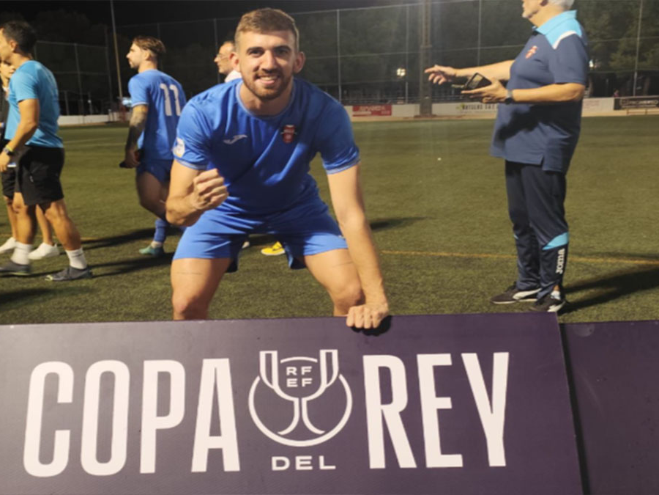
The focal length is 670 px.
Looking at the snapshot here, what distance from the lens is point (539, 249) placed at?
4.66 m

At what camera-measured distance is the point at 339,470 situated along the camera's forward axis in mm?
2143

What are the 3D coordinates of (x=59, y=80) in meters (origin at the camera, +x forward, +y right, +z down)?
(45.03, -18.61, -11.53)

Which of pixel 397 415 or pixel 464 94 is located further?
pixel 464 94

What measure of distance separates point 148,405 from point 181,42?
47.2 meters

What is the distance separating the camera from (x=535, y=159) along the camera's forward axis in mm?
4306

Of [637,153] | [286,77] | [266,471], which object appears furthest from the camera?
[637,153]

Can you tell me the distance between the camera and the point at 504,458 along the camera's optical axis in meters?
2.17

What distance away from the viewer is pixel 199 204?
2448mm

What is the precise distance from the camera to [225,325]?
224 centimetres

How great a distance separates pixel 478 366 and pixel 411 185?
8745 mm

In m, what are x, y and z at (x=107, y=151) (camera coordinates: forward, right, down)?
(19.18, -6.50, -2.81)

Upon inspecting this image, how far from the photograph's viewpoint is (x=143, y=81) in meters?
5.61

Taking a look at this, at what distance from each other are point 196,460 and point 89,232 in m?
5.84

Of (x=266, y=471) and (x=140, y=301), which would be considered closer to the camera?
(x=266, y=471)

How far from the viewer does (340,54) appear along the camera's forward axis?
1698 inches

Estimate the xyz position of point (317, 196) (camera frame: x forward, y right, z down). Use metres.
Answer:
(3.16, -0.06, -0.24)

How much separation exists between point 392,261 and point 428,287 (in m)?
0.87

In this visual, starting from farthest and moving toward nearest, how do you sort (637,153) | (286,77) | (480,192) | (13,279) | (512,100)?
1. (637,153)
2. (480,192)
3. (13,279)
4. (512,100)
5. (286,77)

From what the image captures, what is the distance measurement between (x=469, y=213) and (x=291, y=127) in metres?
5.75

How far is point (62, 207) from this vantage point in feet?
17.2

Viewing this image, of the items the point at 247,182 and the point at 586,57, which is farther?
the point at 586,57

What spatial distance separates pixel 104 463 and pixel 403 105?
132 ft
